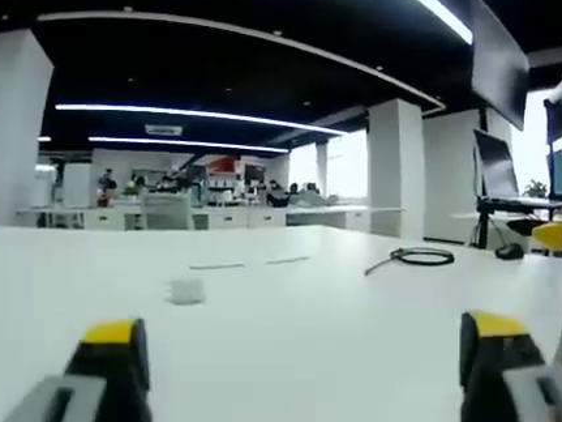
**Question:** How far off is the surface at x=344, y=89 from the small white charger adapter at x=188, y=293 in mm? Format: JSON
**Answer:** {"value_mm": 4716}

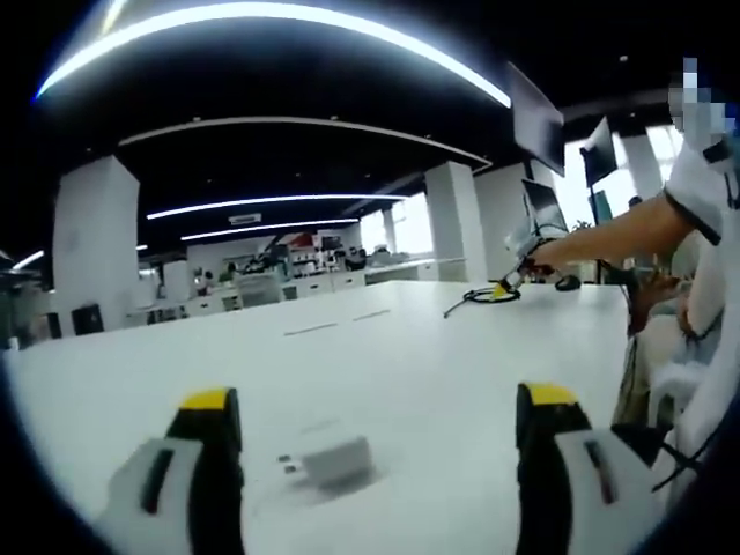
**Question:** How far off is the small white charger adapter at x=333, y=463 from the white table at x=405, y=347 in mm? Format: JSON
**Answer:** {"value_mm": 283}

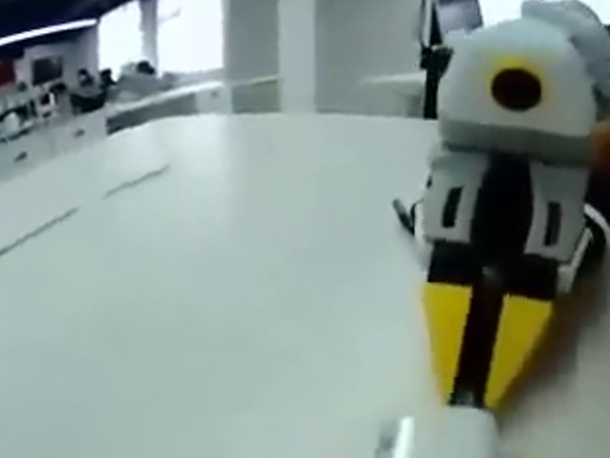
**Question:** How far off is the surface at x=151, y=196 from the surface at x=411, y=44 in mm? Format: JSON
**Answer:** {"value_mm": 4990}

